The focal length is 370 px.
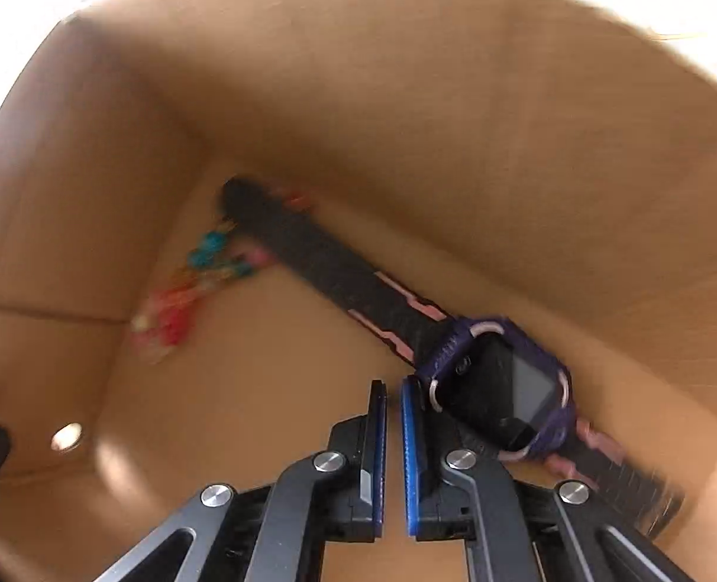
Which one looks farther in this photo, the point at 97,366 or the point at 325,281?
the point at 97,366

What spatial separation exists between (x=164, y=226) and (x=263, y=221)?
65 mm

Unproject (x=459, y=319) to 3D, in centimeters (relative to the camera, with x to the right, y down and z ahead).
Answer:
(3.2, 0.9, 11.3)

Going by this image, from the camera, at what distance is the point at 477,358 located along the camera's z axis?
0.368ft

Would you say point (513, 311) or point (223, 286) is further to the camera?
point (223, 286)

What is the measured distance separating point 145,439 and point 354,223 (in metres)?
0.153

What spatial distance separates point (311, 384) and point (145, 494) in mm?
127

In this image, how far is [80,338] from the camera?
0.476ft

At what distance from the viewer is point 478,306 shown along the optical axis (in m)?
0.130

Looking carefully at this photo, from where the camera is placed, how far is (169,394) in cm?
15.6

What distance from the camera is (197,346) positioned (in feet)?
0.510

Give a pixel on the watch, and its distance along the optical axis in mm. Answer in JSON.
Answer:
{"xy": [499, 379], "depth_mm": 108}

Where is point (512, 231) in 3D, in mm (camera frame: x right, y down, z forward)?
(41, -16, 90)

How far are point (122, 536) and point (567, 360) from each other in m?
0.261

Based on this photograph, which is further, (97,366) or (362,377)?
(97,366)

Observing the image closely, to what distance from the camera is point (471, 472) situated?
0.068 meters

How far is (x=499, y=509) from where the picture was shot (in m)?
0.054

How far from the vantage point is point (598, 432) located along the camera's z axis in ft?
0.360
